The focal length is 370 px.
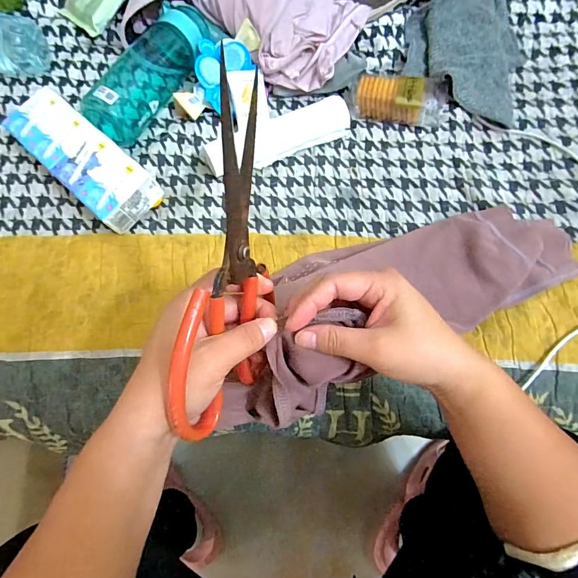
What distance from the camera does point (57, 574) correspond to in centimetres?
20.5

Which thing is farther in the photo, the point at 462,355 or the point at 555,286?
the point at 555,286

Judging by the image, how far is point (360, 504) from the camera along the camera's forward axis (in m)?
0.697

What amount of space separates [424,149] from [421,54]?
154mm

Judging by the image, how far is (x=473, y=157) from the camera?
0.482 metres

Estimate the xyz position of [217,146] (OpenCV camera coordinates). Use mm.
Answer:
(-93, -185, 486)

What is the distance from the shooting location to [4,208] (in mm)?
443

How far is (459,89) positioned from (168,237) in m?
0.423

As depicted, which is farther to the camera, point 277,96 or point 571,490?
point 277,96

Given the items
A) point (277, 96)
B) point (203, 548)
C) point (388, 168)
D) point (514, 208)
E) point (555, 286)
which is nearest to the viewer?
point (555, 286)

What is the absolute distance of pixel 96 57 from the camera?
531 mm

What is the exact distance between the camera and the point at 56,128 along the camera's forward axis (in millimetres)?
444

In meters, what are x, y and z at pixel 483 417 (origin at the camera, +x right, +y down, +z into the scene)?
(0.128, 0.085, 0.244)

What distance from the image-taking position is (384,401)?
39.2 cm

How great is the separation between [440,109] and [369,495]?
662 mm

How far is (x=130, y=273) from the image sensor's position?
0.415m

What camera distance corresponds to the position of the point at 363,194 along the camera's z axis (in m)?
0.473

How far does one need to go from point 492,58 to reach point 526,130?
11.3 centimetres

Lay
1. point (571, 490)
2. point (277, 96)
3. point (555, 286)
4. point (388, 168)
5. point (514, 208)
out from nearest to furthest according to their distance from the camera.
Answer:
point (571, 490) → point (555, 286) → point (514, 208) → point (388, 168) → point (277, 96)

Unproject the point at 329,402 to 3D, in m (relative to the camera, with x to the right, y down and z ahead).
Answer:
(0.044, 0.122, 0.397)

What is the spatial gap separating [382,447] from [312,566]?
0.247m

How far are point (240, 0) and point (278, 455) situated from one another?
2.468 feet

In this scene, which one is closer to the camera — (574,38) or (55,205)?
(55,205)
